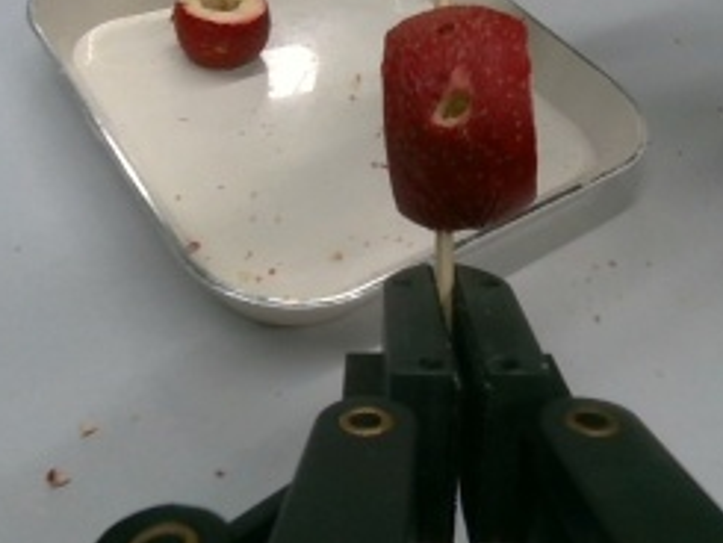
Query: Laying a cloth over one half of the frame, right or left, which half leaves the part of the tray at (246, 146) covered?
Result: Left.
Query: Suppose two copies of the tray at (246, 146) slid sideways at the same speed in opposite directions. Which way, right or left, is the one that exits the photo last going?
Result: Right.
